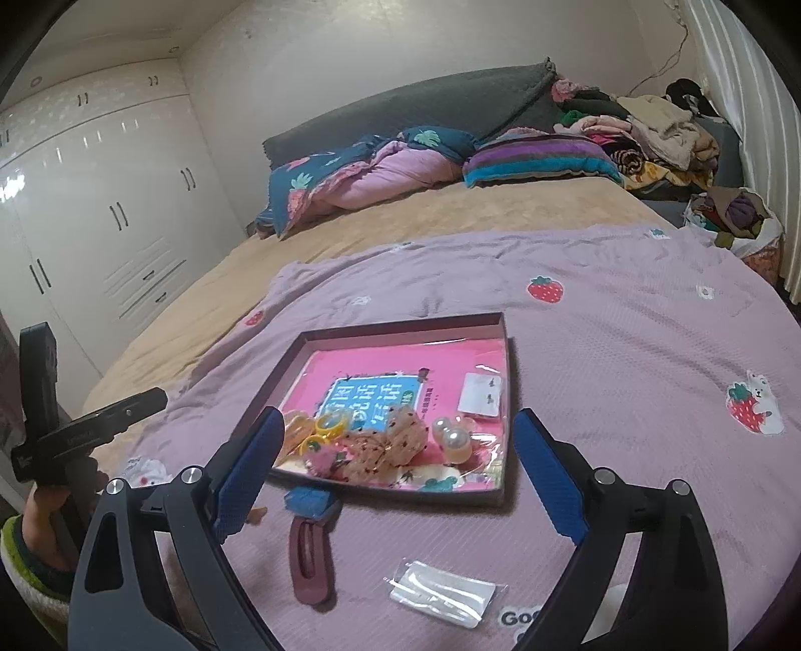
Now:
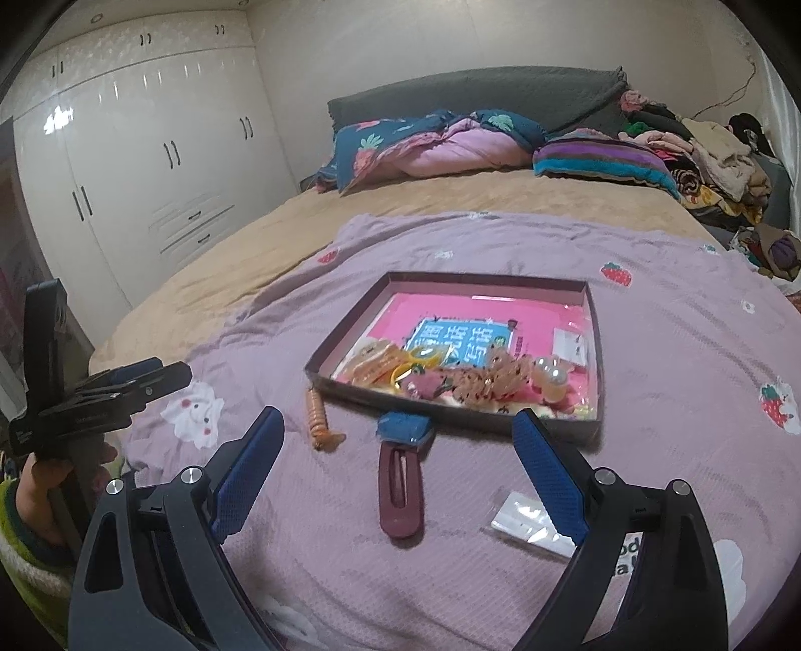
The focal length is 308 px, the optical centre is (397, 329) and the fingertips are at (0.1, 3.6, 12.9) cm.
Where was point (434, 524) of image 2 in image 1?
[344, 592]
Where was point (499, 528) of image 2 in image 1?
[398, 597]
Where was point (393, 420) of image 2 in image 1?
[297, 497]
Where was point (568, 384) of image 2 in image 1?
[476, 441]
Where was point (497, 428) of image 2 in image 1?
[398, 498]
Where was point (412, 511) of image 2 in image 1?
[320, 581]
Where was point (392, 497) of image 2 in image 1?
[302, 568]
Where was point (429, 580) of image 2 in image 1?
[343, 641]
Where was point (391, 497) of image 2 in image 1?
[301, 568]
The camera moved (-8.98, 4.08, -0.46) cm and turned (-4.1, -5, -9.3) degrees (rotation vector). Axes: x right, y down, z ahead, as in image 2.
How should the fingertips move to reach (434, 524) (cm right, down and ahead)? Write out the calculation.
In image 1: (344, 592)
Lens distortion: too large to triangulate
Depth by eye: about 20.5 cm
Right of the camera: about 2.9 cm
Down from the camera: about 15.3 cm
Offset = (right, down, depth) - fingertips = (2.9, 15.3, 20.5) - (0.1, 3.6, 12.9) = (2.8, 11.7, 7.6) cm
Between the fingers? no
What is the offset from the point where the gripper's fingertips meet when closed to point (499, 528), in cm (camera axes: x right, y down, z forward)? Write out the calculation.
In image 1: (398, 597)
Lens distortion: too large to triangulate
Depth by eye: about 18.1 cm
Right of the camera: about 7.4 cm
Down from the camera: about 14.5 cm
Offset = (right, down, depth) - fingertips = (7.4, 14.5, 18.1) - (0.1, 3.6, 12.9) = (7.3, 10.9, 5.2) cm
Between the fingers? no
